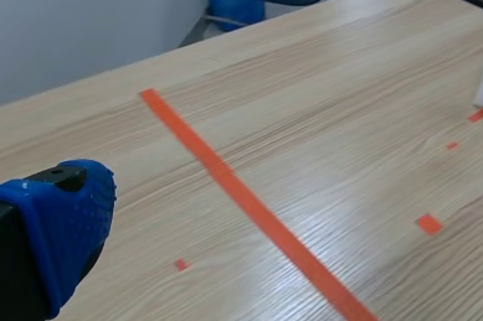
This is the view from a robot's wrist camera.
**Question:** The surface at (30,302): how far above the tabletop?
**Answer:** 25.1 cm

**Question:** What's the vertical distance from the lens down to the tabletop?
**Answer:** 33.2 cm

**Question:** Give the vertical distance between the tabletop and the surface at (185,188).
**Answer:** 0.0 cm

